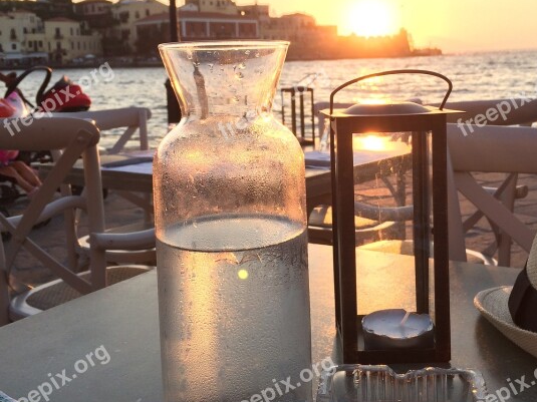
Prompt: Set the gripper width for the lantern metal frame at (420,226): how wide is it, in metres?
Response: Best guess: 0.061 metres.

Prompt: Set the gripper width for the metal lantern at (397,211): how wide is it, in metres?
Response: Best guess: 0.062 metres.

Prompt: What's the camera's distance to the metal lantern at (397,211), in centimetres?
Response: Approximately 61.5 centimetres.

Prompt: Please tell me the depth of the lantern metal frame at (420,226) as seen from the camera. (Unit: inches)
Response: 23.6 inches.

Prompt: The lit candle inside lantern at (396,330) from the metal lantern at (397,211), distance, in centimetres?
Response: Around 7.0 centimetres.

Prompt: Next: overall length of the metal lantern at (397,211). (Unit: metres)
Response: close to 0.160 metres

